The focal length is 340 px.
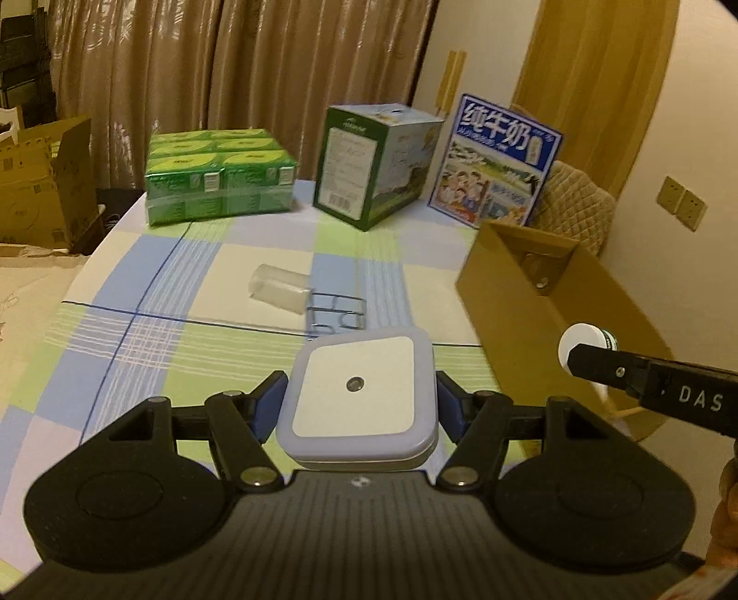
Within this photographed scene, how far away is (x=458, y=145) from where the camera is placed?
665mm

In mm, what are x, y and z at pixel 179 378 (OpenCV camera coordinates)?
(-190, 88, 317)

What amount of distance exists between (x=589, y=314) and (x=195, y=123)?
5.229 ft

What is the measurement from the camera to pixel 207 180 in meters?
0.494

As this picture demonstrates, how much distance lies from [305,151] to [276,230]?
3.411 feet

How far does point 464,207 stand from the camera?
728mm

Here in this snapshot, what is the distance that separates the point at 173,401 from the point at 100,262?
0.281m

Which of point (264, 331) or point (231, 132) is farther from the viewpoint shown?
point (231, 132)

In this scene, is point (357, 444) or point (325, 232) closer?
point (357, 444)

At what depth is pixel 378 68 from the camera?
1.279m

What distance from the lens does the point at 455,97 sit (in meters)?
0.931

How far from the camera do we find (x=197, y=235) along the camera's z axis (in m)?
0.508

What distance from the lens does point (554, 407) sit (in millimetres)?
83

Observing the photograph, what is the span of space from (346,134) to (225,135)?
282 mm

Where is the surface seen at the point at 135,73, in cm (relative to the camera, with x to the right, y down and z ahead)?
(-101.6, -99.6, 106.5)

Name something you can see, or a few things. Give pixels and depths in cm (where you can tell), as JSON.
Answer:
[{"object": "square white night light", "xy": [359, 392], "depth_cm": 12.4}, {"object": "wire rack", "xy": [337, 314]}]

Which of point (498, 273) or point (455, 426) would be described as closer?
point (455, 426)

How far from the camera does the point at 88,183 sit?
91.3 cm
